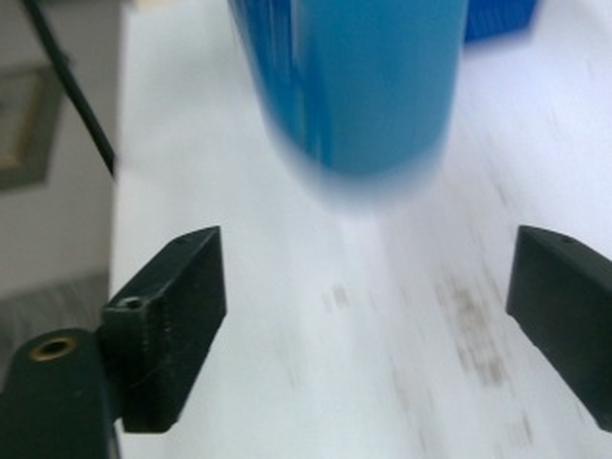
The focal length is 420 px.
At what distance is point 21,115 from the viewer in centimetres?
150.1

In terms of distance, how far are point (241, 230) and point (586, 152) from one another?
0.26 m

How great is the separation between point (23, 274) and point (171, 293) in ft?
4.44

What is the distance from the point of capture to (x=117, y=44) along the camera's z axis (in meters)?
1.66

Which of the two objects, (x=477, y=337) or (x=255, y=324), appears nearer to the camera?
(x=477, y=337)

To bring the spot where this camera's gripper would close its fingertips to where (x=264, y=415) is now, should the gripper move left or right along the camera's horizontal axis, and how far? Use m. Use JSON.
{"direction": "left", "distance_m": 0.039}

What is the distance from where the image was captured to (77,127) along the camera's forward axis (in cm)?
144.8

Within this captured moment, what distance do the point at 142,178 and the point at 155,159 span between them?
21 mm

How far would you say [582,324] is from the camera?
0.243 feet

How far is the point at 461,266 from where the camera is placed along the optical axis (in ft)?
0.88

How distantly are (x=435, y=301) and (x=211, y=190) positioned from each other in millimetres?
192

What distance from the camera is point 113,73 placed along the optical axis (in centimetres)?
157.3

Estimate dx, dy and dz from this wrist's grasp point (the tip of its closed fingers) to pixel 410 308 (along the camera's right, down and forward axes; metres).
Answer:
(0.052, 0.044, 0.151)

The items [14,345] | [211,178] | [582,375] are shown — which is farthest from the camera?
[14,345]

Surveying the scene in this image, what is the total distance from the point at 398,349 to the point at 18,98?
5.874 feet

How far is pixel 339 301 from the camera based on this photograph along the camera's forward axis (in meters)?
0.27

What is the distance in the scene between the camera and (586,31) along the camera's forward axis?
13.71 inches

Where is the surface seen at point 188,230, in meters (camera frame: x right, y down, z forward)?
(-0.090, 0.001, 0.324)

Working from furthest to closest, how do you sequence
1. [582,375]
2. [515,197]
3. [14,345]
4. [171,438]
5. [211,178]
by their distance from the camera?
[14,345] → [211,178] → [515,197] → [171,438] → [582,375]

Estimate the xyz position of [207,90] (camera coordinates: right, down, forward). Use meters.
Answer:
(-0.092, -0.131, 0.396)

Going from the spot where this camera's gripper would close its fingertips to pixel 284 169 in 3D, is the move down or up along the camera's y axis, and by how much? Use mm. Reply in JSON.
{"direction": "up", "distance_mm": 55}

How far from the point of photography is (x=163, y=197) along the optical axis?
34.3 cm

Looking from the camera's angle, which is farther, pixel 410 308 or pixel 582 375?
pixel 410 308

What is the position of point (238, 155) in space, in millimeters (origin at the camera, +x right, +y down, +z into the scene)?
(-56, -61, 350)

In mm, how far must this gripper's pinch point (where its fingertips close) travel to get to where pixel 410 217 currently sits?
192

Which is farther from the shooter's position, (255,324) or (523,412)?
(255,324)

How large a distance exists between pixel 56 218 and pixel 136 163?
107.2 cm
